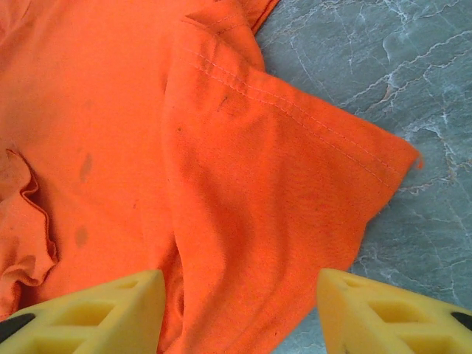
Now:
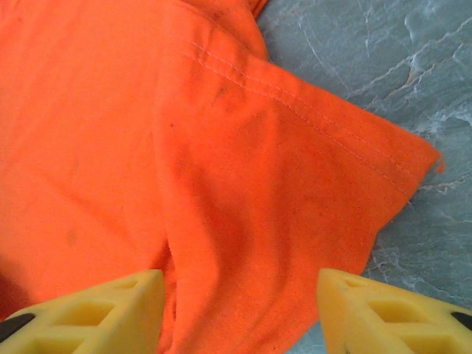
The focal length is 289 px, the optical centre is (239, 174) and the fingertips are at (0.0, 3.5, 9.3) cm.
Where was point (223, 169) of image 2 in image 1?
[227, 169]
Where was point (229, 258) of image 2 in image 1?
[233, 251]
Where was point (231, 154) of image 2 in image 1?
[235, 156]
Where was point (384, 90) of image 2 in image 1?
[365, 103]
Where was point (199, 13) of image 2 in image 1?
[205, 29]
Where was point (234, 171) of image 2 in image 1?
[237, 171]
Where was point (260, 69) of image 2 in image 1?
[260, 80]
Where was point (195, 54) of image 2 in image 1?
[201, 66]
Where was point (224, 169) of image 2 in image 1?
[228, 170]
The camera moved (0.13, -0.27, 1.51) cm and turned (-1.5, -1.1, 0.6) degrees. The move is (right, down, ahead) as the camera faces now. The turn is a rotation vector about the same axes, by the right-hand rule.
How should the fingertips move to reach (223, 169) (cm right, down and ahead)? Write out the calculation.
Same point in image 1: (227, 169)
Lens distortion: small
Without the rotation = (227, 169) rotated by (1.5, 1.1, -0.6) degrees = (232, 162)
Shift in x = 232 - 223 = 9 px, too small to triangulate
Depth by eye: about 13.8 cm
Right of the camera = (x - centre x) * depth / focal length = (223 - 239) * 13.8 / 289 = -0.8 cm
Down from the camera = (y - centre y) * depth / focal length = (169 - 174) * 13.8 / 289 = -0.2 cm
From the fingertips = (right, down, depth) - fingertips = (-0.8, -0.2, 13.8) - (0.0, 3.5, 9.3) = (-0.8, -3.7, 4.5) cm
Would closing now pinch that exact spot? no
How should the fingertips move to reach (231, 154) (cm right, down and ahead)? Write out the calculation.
Same point in image 1: (235, 156)
Lens distortion: small
Without the rotation = (235, 156) rotated by (1.5, 1.1, -0.6) degrees = (240, 148)
Shift in x = 240 - 231 = 9 px, too small to triangulate
Depth by eye: about 13.6 cm
Right of the camera = (x - centre x) * depth / focal length = (231 - 239) * 13.6 / 289 = -0.4 cm
Down from the camera = (y - centre y) * depth / focal length = (154 - 174) * 13.6 / 289 = -0.9 cm
From the fingertips = (right, down, depth) - fingertips = (-0.4, -0.9, 13.6) - (0.0, 3.5, 9.3) = (-0.4, -4.4, 4.3) cm
Would closing now pinch that exact spot? no
